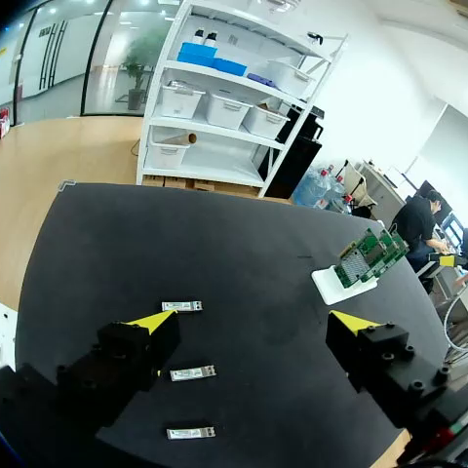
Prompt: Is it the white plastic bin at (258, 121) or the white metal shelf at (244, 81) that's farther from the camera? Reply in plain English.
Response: That would be the white plastic bin.

